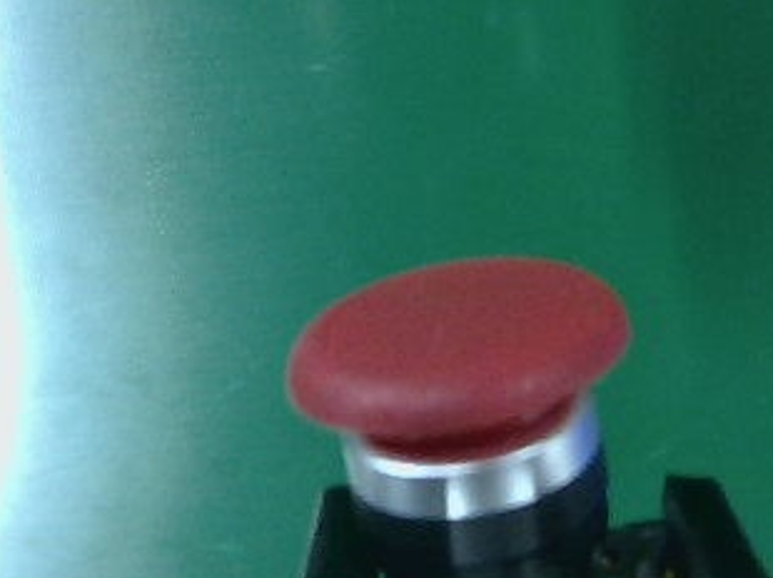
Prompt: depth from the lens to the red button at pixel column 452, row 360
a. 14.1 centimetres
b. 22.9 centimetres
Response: a

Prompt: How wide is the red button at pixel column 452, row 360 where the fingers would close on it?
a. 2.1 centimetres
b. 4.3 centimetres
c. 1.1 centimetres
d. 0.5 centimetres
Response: b

